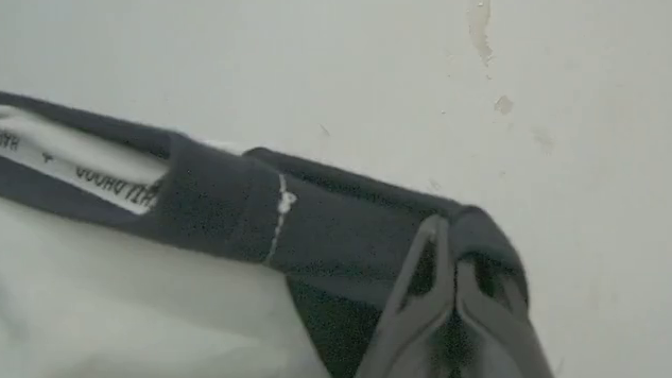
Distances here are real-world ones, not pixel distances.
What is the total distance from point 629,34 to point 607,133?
9.2 cm

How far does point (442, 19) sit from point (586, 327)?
324mm

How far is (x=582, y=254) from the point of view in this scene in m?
0.442

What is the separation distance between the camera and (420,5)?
0.516 metres

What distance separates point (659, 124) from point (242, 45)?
43.5 centimetres

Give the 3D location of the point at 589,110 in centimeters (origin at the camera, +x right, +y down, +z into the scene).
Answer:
(22.4, -6.9, 43.2)

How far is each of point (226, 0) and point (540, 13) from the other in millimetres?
346

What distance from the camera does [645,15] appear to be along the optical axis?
41.6 centimetres

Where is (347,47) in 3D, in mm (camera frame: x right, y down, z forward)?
(12, -146, 547)

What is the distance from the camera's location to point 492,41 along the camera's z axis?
18.88 inches

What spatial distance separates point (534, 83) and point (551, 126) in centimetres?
4.5

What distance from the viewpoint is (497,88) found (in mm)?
473

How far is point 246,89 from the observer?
23.48 inches

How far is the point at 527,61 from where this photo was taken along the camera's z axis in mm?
463

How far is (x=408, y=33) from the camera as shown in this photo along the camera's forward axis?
0.519 metres

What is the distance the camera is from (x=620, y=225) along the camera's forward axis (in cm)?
42.9

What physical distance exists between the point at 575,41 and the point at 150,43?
47.5 centimetres

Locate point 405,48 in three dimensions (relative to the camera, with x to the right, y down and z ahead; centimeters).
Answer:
(6.8, -14.1, 52.0)
